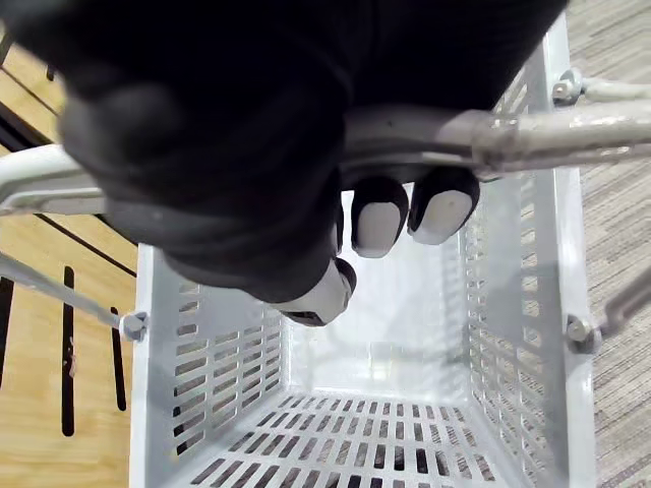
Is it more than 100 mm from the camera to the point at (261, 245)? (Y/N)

N

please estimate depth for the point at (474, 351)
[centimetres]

30.7 cm

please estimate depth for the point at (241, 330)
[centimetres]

29.2 cm

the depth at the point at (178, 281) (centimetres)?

22.8 cm

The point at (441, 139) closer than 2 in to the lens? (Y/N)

N

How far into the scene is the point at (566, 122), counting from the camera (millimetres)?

61 mm

